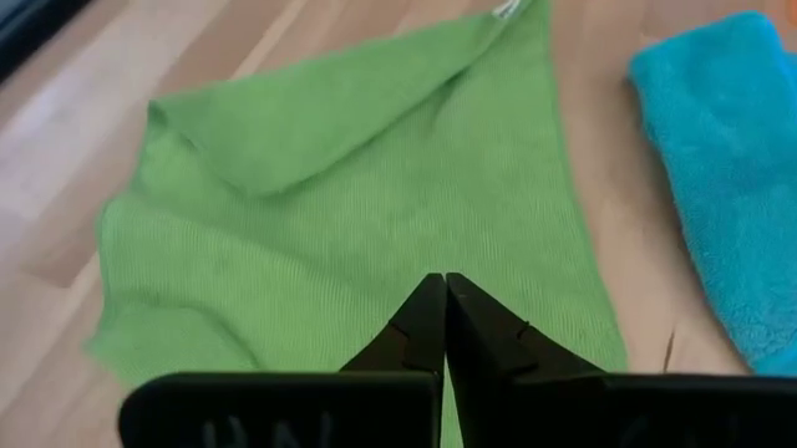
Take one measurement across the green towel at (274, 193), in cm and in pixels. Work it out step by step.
True span: about 28.8 cm
Endpoints: (114, 198), (571, 185)
Span in pixels = sqrt((571 - 114)^2 + (198 - 185)^2) = 457 px
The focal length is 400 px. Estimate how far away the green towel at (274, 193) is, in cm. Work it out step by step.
Distance from the camera = focal length * true span / span in pixels = 400 * 28.8 / 457 = 25.2 cm
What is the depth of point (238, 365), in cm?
20.5
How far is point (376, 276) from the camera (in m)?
0.230
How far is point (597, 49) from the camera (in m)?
0.320
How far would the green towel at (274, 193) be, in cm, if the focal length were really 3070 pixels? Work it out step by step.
Distance from the camera = focal length * true span / span in pixels = 3070 * 28.8 / 457 = 193.5 cm
